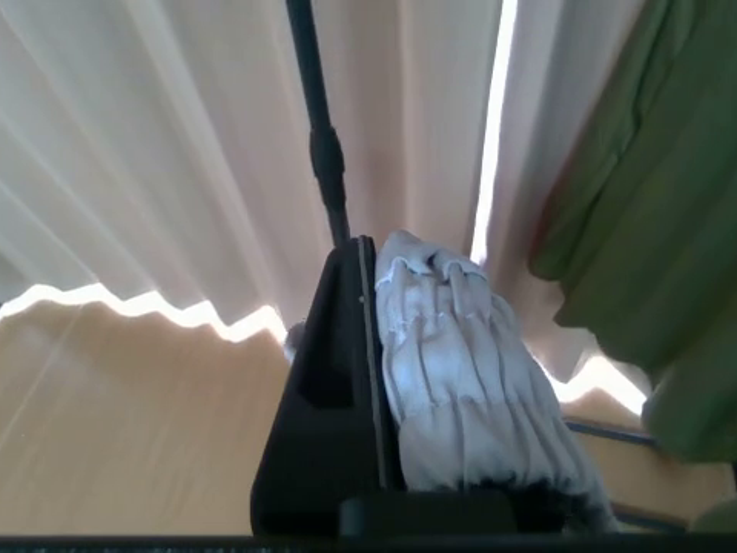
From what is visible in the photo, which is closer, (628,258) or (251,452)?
(628,258)

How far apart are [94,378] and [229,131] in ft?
3.191

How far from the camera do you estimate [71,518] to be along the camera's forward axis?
1153 millimetres

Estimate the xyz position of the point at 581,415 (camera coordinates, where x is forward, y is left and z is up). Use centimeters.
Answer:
(114.8, -47.2, -31.2)

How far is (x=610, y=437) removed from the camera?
1124 millimetres

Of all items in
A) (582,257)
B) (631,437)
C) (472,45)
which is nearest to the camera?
(472,45)

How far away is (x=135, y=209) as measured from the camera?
3.228 ft

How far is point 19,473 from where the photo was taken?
1.224 meters

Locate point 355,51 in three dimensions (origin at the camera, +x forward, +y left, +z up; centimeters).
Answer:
(61.8, 1.8, 27.7)

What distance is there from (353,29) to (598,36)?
0.868 feet

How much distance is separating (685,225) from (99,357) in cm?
142.9

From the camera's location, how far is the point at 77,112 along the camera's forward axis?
2.627 feet

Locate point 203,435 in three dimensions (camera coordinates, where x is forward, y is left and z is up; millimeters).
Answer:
(1240, 419, -402)

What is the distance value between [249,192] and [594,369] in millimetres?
882

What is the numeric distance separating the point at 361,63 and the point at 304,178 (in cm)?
26.2

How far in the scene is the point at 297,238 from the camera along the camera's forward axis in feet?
3.278

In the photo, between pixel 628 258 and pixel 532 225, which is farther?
pixel 532 225

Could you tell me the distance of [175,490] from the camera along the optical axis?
117.0 centimetres

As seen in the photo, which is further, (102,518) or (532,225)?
(102,518)

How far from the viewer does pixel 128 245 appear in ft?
3.796

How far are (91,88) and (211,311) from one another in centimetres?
78.6

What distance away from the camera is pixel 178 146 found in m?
0.874

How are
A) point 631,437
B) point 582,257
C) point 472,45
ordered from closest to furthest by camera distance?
1. point 472,45
2. point 582,257
3. point 631,437
